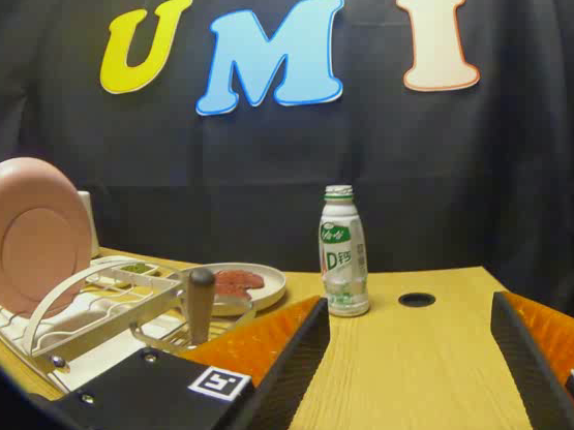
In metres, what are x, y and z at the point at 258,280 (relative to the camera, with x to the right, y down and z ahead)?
(-0.055, 0.128, 0.576)

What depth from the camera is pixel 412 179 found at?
0.623 meters

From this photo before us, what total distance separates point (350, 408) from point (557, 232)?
0.610 meters

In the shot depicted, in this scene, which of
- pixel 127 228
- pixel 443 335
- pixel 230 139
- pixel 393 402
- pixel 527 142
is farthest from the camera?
pixel 127 228

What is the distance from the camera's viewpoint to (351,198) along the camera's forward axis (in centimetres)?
42.2

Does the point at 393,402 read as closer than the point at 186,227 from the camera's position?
Yes

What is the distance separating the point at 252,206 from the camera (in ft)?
2.394

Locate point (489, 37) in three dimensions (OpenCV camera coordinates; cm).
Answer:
(41.0, -44.2, 53.6)

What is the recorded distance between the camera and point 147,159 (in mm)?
807

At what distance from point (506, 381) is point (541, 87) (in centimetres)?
66.1

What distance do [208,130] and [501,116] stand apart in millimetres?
648

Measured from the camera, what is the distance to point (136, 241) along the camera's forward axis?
2.719 feet

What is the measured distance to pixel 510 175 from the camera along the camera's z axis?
56.8 centimetres

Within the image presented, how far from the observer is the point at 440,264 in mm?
627

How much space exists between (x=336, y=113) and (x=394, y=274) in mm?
379

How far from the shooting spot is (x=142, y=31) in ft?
2.663

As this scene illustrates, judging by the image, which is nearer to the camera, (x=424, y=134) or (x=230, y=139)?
(x=424, y=134)
